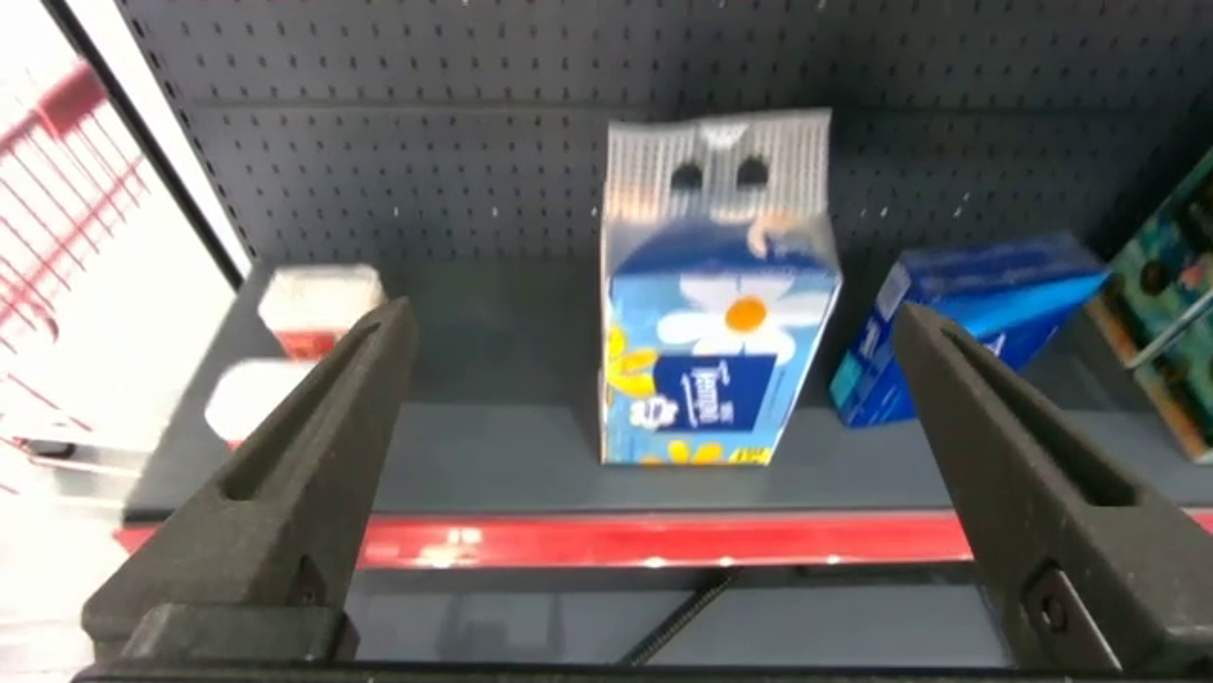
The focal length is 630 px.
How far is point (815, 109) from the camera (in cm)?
55.0
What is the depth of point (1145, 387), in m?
0.570
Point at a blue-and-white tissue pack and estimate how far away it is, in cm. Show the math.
Pixel: (721, 323)
Edges: (601, 287), (840, 287)
Size in the image = 840 - 601 = 239 px
Physical size: about 14.0 cm
Distance from the camera = focal length * physical size / size in the image = 630 * 14.0 / 239 = 36.9 cm
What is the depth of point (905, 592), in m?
0.818
